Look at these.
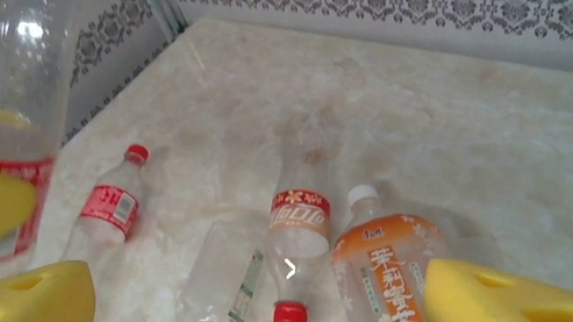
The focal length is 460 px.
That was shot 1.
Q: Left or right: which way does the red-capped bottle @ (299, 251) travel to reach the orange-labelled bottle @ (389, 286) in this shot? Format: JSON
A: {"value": "right"}
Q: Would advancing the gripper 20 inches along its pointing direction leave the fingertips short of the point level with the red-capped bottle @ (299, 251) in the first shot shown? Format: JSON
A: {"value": false}
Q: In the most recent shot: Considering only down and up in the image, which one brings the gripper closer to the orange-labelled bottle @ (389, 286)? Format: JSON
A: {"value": "down"}
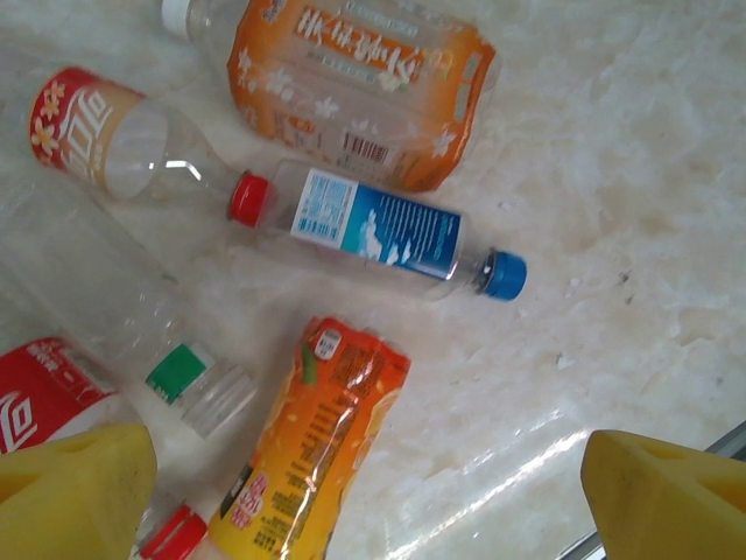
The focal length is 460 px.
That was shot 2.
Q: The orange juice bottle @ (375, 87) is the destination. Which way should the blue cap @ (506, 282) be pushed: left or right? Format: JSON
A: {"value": "left"}
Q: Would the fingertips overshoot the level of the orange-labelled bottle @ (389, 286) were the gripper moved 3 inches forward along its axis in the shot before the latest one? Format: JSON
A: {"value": false}
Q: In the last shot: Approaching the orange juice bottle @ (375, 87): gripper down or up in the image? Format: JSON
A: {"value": "up"}
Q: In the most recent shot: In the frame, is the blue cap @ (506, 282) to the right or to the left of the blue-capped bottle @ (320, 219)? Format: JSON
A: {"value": "right"}
